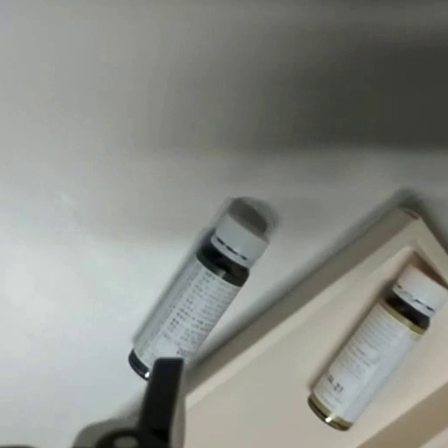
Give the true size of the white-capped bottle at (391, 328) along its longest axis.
7.7 cm

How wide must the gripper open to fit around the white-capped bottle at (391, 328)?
2.4 cm

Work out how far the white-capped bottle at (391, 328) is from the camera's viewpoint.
27.4 cm

